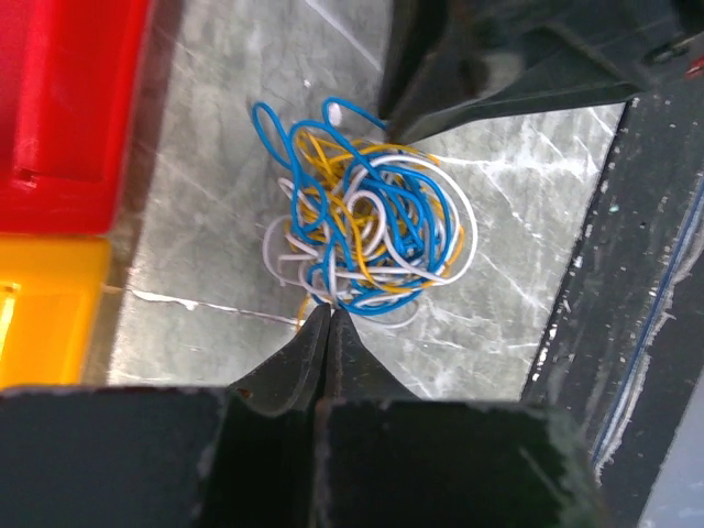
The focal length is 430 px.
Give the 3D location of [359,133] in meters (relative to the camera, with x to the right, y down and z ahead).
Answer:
(0.003, -0.053, 0.171)

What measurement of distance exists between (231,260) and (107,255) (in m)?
0.048

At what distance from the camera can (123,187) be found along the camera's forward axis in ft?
0.498

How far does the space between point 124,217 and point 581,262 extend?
0.208m

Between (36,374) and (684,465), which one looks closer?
(36,374)

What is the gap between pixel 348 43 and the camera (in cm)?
16.2

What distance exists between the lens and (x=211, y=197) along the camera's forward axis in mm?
161

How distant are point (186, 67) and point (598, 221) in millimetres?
198

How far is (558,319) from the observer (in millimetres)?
220

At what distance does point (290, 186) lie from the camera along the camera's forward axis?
16.2cm

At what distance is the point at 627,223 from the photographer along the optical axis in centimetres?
21.9

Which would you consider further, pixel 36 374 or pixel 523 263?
pixel 523 263

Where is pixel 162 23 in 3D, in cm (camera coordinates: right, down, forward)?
(-6.4, -8.2, 14.4)

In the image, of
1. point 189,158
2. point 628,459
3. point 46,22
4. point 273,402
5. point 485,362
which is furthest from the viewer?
point 628,459

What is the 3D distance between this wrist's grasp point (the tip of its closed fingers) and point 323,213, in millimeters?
36

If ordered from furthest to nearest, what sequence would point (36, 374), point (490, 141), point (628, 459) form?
point (628, 459), point (490, 141), point (36, 374)

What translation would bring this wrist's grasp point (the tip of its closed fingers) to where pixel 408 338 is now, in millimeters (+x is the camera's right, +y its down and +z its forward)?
(33, 15, 49)

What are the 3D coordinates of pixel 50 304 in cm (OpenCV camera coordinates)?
(-8.2, 1.0, 11.7)

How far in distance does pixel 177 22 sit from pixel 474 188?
132 millimetres

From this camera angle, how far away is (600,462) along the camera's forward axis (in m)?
0.248

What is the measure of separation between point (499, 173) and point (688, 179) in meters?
0.113

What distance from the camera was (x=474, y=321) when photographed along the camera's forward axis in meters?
0.207

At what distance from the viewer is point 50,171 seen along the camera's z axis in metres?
0.108

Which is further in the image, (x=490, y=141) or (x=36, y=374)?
(x=490, y=141)

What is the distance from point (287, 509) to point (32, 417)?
1.77 inches

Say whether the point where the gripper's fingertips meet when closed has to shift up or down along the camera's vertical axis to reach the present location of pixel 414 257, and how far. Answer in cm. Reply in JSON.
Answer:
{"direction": "up", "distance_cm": 2.1}

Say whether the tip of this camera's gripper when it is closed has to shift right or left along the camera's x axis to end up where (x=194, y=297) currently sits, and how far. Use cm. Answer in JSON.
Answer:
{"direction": "left", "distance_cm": 5.5}
